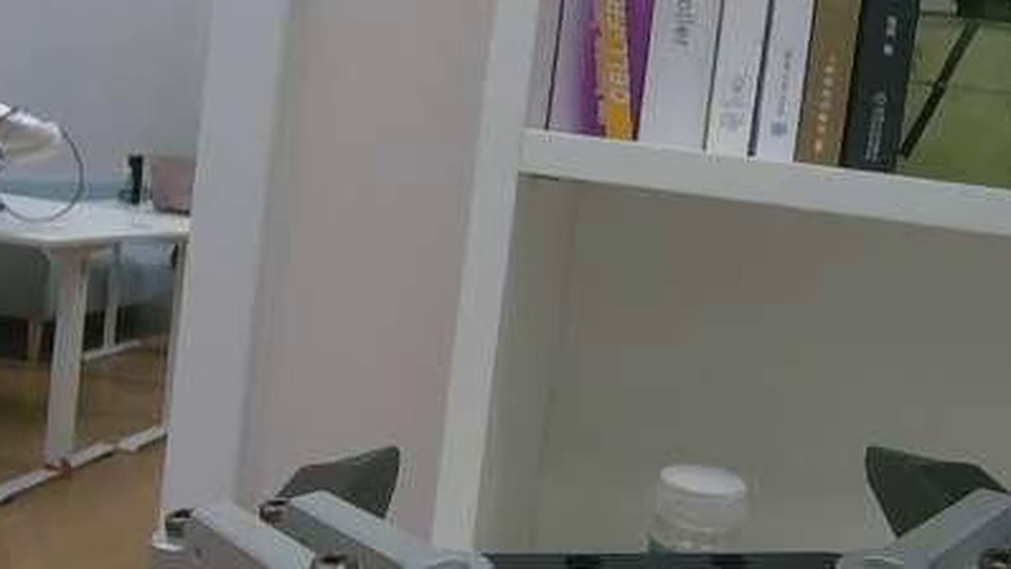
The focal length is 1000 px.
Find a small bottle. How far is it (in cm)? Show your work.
Location: (699, 504)
Endpoints: (654, 509), (745, 509)
Size in the image = 745 − 654 = 91 px
Physical size ≈ 4.0 cm
Distance = focal length × physical size / size in the image = 1000 × 4.0 / 91 = 44.0 cm
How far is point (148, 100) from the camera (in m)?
5.062
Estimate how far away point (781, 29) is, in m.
0.449
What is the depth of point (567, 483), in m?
0.661
